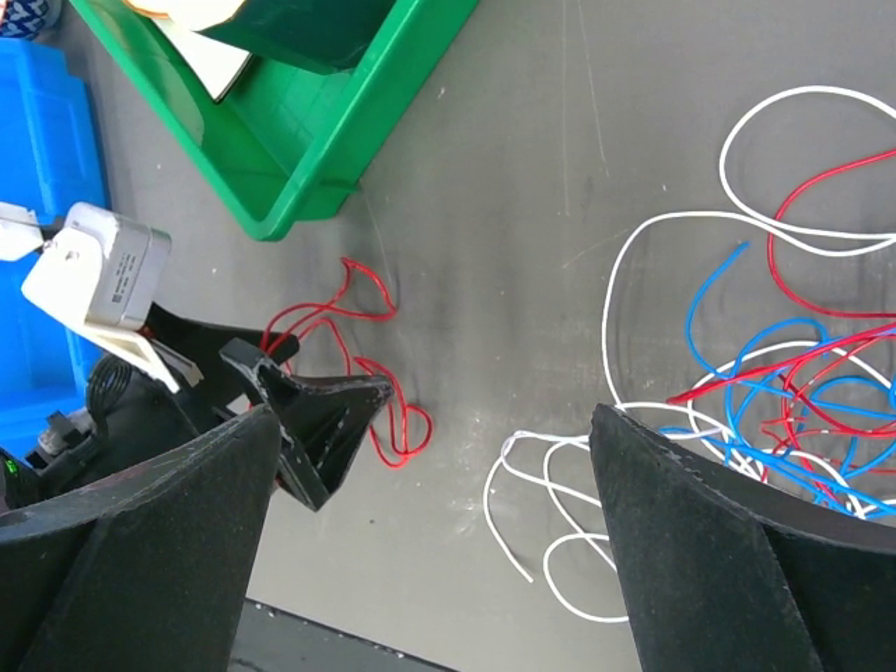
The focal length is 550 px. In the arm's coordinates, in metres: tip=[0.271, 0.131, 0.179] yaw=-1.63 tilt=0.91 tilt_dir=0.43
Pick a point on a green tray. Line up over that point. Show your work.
Green tray: at (284, 147)
Going straight down, the gripper lands at: (599, 352)
Gap right in the image ≈ -0.220 m
Gap up in the image ≈ 0.130 m
Image right, in the arm's axes = (cos(yaw), sin(yaw)) = (cos(-1.63), sin(-1.63)) = (-0.059, -0.998)
Image up, in the arm's axes = (-sin(yaw), cos(yaw)) = (0.998, -0.059)
Move = gap right × image right + gap up × image up = -0.220 × (-0.059, -0.998) + 0.130 × (0.998, -0.059) = (0.143, 0.212) m
New position = tip + move = (0.271, 0.131) + (0.143, 0.212) = (0.414, 0.343) m
Distance to move = √(0.143² + 0.212²) = 0.256 m
Lined up before the move (within 0.02 m)? 0.256 ≥ 0.02, so no
